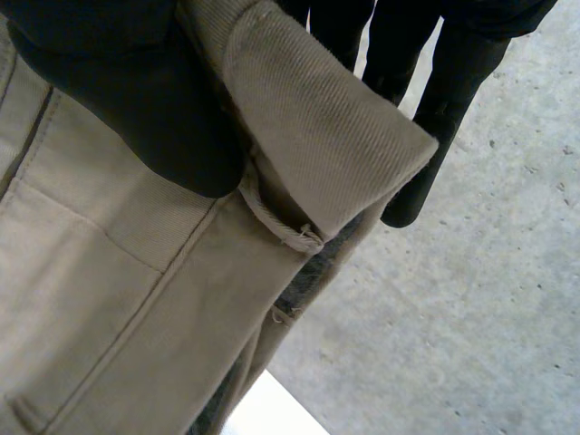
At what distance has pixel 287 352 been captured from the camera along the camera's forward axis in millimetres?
719

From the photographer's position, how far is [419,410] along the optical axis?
65.2 cm

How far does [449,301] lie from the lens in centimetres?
62.6

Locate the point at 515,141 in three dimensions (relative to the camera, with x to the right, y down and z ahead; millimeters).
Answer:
(375, -120, 581)

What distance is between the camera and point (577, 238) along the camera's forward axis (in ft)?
1.85

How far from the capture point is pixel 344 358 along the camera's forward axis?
0.69 metres

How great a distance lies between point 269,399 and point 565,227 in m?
0.59

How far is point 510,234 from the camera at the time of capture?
1.940 ft

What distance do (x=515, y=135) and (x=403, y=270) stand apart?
29.0 cm

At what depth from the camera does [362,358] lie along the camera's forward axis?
2.218 feet

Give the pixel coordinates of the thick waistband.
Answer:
[308, 136]

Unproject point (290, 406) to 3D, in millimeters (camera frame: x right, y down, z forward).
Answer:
(7, 371, 687)

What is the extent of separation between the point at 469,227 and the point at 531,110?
21.2 cm

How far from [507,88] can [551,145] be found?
11.6 centimetres

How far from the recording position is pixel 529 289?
1.929 feet
